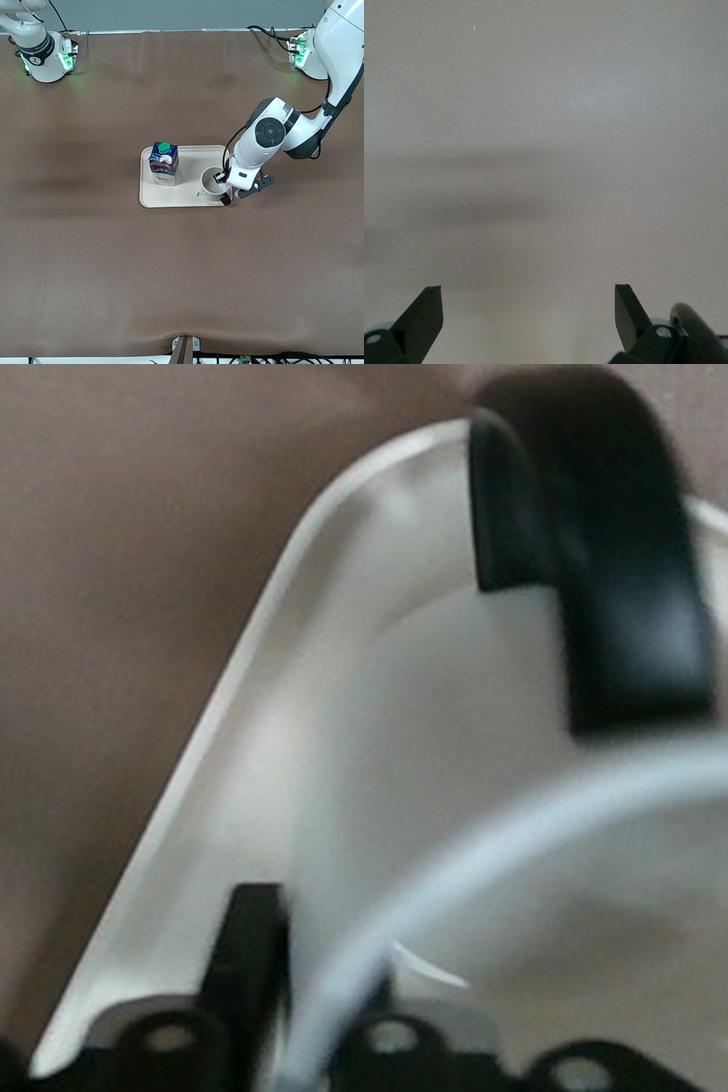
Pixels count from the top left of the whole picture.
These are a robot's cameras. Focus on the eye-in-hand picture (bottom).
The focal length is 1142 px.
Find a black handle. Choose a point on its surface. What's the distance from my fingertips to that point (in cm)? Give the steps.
Where the fingertips would meet: pixel (307, 994), depth ≈ 16.4 cm
Black handle: pixel (597, 538), depth ≈ 10.9 cm
Forward = object depth - fingertip depth = 10.9 - 16.4 = -5.5 cm
Right of the fingertips ≈ 3.1 cm
Down from the fingertips ≈ -6.5 cm
Total distance = sqrt(forward^2 + right^2 + down^2) = sqrt((-5.5)^2 + 3.1^2 + (-6.5)^2) = 9.1 cm
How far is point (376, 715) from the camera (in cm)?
16.0
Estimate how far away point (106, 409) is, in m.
0.175
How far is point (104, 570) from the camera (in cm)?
18.1
